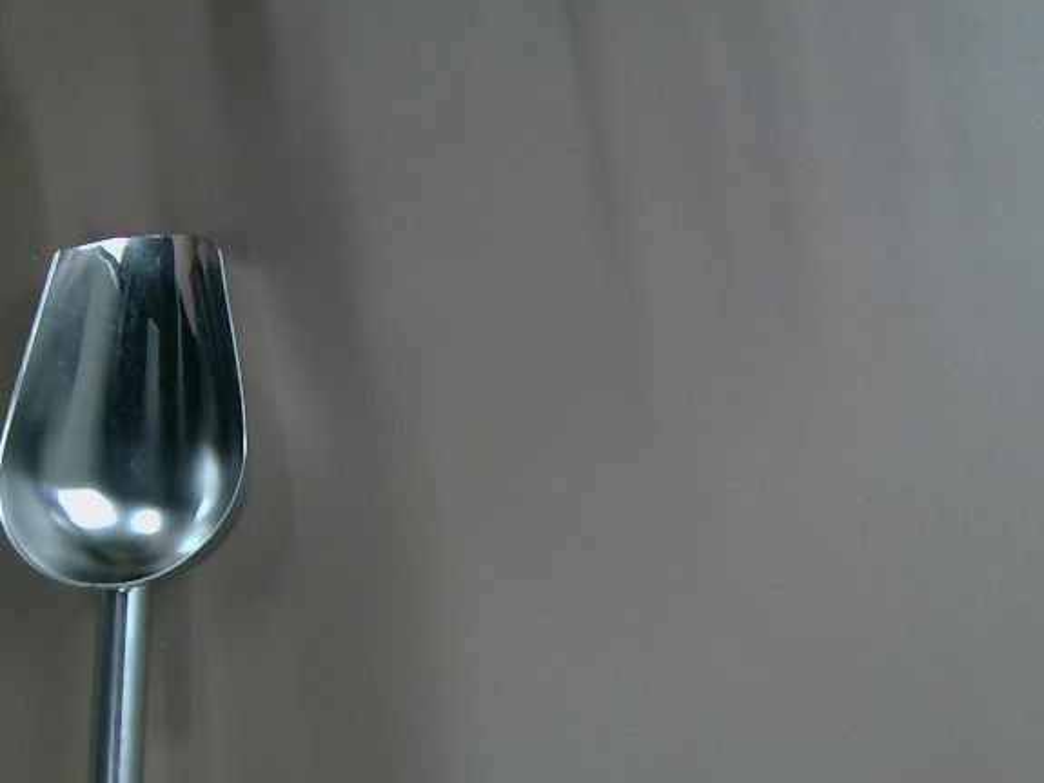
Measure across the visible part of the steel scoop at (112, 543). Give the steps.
Actual size ≈ 7.6 cm
Opposite edges: (11, 543), (213, 543)
Size in pixels = 213 - 11 = 202 px
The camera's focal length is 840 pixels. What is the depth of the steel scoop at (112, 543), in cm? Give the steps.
Depth = focal length × actual size / size in pixels = 840 × 7.6 / 202 = 31.6 cm
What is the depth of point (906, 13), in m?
0.364
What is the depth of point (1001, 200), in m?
0.363
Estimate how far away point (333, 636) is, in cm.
36.2
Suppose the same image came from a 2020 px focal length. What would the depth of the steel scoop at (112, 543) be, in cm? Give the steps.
Depth = focal length × actual size / size in pixels = 2020 × 7.6 / 202 = 76.0 cm
